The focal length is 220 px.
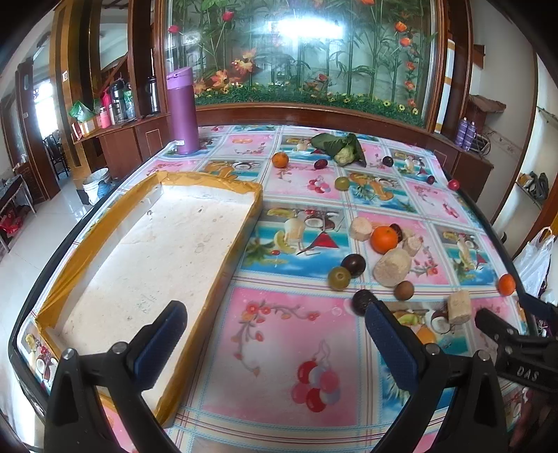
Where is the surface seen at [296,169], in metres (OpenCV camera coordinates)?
(0.041, -0.136, 0.396)

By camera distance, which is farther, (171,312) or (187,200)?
(187,200)

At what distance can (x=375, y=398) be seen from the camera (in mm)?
127

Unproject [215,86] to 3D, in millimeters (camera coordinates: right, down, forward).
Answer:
(-380, -963, 1051)

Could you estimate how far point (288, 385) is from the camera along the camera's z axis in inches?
5.57

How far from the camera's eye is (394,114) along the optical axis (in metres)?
1.03

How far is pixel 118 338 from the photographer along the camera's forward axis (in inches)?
6.02

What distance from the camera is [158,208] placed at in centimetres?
29.4

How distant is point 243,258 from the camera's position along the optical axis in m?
0.24

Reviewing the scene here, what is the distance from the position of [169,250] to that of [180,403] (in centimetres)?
17.8

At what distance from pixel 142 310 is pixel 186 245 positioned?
3.86 inches

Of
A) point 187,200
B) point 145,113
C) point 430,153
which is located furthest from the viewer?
point 145,113

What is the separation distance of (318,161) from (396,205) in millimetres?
171

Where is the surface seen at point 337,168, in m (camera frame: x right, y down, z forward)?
(0.128, -0.148, 0.411)

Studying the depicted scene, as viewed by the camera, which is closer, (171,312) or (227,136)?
(171,312)

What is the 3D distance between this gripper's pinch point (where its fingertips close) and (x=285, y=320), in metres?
0.07

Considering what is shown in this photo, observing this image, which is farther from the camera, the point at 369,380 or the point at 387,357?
the point at 369,380

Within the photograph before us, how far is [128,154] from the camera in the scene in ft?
3.91

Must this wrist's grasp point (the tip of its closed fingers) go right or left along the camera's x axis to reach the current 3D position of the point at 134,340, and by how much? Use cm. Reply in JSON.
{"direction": "left", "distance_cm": 5.8}

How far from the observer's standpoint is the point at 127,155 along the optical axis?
47.41 inches

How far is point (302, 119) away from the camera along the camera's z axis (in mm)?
1130

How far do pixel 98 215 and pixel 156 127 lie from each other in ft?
4.07

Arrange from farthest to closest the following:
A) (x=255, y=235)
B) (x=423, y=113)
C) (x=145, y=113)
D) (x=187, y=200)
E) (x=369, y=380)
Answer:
1. (x=145, y=113)
2. (x=423, y=113)
3. (x=187, y=200)
4. (x=255, y=235)
5. (x=369, y=380)

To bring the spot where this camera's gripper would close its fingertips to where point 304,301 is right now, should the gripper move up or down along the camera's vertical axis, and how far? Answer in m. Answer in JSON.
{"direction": "down", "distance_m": 0.025}

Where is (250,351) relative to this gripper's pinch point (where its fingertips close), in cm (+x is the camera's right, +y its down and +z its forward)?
(-2.1, 5.9, 3.2)

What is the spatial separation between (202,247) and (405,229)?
27.0 cm

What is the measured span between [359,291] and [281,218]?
14.5 cm
